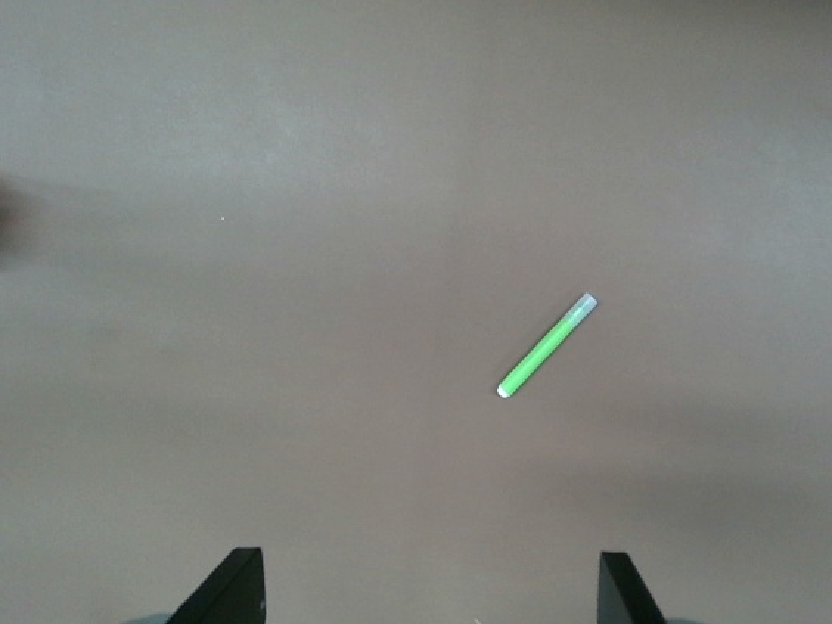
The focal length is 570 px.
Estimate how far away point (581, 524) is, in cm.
60.8
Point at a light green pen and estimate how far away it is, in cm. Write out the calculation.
Location: (558, 332)
Edges: (500, 395), (593, 296)
Span in pixels = sqrt((593 - 500)**2 + (395 - 296)**2) = 136 px
Physical span ~ 13.4 cm
Distance = focal length * physical span / span in pixels = 570 * 13.4 / 136 = 56.2 cm
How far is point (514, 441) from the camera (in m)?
0.592
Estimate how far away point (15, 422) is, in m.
0.605
